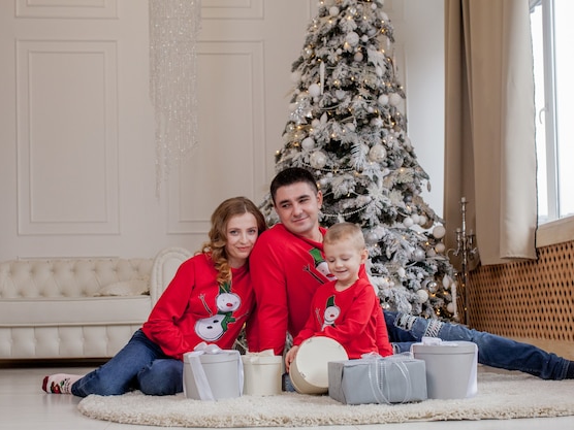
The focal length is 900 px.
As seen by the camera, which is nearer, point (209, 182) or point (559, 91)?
point (559, 91)

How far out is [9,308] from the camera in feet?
17.8

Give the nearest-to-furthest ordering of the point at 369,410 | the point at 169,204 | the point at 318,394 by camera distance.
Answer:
the point at 369,410 → the point at 318,394 → the point at 169,204

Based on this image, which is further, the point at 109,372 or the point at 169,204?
the point at 169,204

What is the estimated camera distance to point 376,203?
513 centimetres

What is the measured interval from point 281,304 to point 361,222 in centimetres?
192

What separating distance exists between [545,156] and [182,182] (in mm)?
2812

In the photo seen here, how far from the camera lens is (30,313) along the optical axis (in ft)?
17.8

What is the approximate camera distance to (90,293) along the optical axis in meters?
6.06

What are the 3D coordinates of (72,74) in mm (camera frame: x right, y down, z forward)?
(-1622, -1063, 6807)

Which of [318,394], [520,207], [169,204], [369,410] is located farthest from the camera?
[169,204]

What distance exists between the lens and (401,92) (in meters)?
5.60

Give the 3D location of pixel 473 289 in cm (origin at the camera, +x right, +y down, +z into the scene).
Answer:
(121, 48, 585)

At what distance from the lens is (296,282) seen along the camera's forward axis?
3.39 meters

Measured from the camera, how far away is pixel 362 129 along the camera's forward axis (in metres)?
5.39

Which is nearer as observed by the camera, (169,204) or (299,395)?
(299,395)

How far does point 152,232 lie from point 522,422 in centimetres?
464

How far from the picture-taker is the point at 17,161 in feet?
22.2

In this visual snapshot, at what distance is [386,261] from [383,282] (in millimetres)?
266

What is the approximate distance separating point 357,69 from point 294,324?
237 centimetres

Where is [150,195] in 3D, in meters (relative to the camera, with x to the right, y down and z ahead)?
(-1.03, -0.15, 6.80)

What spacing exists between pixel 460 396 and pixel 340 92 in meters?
2.89

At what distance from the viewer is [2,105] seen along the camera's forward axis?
678 cm
